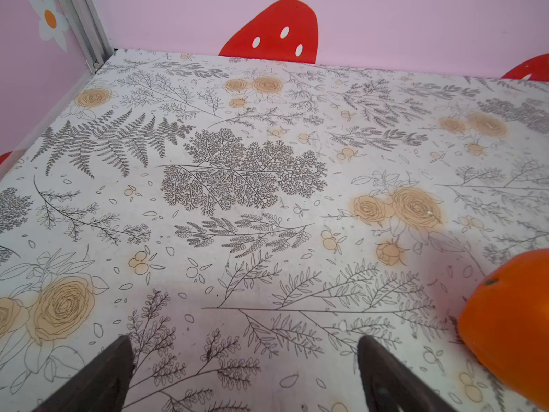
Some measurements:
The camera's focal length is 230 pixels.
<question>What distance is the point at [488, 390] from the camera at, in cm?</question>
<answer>14 centimeters</answer>
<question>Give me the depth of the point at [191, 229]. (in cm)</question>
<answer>18 centimeters</answer>
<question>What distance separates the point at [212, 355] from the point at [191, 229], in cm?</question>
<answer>9 centimeters</answer>
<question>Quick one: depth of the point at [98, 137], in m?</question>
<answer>0.23 meters</answer>
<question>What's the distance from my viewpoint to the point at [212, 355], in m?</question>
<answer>0.13 meters</answer>
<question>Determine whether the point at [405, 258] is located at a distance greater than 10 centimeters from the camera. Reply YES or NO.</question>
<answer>YES</answer>
